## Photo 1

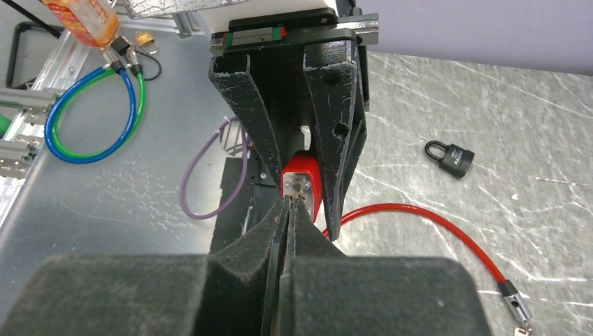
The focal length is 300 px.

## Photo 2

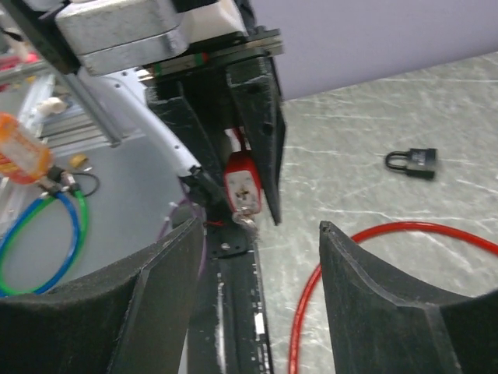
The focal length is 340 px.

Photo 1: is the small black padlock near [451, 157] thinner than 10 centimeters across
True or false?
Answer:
true
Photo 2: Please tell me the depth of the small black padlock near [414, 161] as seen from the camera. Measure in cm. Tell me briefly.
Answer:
Roughly 59.7 centimeters from the viewpoint.
